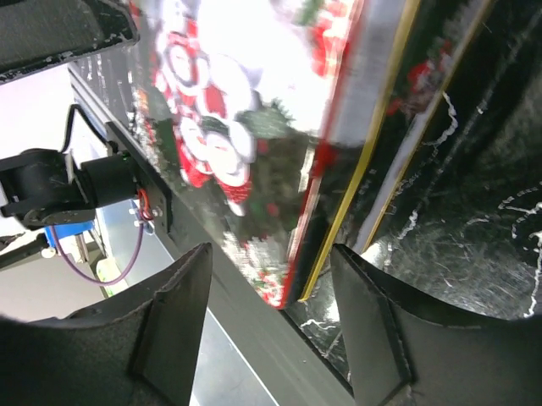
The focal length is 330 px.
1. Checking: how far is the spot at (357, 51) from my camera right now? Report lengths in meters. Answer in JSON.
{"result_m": 0.085}
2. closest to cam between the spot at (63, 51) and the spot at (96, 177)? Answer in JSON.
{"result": "spot at (63, 51)"}
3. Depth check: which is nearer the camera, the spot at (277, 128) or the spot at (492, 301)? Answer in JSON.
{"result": "spot at (277, 128)"}
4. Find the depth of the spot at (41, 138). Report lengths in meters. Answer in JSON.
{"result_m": 0.640}
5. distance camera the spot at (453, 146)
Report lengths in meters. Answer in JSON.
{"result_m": 0.137}
